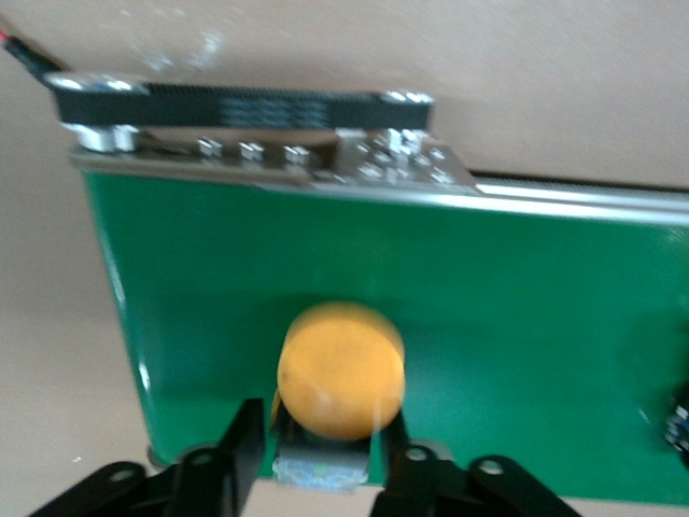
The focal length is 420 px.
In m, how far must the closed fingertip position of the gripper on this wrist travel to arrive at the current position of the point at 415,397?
0.040

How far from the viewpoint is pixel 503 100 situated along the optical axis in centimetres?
18.4

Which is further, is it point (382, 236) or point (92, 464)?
point (92, 464)

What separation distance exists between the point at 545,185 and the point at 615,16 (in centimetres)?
7.2

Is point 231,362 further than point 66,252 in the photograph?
No

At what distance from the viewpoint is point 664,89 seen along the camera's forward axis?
0.180 metres

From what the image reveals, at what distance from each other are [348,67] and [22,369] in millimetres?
280

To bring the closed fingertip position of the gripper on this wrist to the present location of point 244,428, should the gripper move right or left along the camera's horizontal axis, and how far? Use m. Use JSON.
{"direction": "left", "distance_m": 0.024}

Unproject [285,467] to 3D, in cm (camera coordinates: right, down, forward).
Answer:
(-2.0, 6.7, 13.5)

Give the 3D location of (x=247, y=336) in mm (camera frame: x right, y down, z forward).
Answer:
(-40, 29, 164)

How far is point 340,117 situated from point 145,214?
2.95 inches

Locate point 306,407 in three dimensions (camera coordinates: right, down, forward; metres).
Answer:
(-0.013, 0.044, 0.128)

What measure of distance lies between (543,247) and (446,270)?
3.3 cm

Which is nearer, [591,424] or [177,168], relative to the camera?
[177,168]

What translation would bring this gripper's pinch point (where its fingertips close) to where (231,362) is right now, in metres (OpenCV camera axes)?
(-0.037, -0.022, 0.007)

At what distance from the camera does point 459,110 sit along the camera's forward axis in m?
0.187

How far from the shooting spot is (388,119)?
0.495 ft

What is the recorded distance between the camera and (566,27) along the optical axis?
0.170 meters

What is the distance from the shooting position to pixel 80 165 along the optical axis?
134 millimetres

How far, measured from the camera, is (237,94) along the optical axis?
0.139 m

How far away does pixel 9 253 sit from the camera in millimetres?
230

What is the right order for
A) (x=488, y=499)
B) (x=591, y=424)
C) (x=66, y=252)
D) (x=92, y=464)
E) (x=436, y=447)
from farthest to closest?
(x=92, y=464) > (x=66, y=252) > (x=591, y=424) > (x=436, y=447) > (x=488, y=499)

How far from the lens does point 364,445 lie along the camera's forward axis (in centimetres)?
13.7

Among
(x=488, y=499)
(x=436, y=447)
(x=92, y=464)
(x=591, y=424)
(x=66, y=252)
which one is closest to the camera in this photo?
(x=488, y=499)

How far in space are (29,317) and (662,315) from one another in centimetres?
32.4

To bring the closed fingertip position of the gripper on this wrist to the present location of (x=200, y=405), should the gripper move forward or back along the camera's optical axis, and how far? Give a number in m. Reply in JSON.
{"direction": "forward", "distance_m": 0.019}
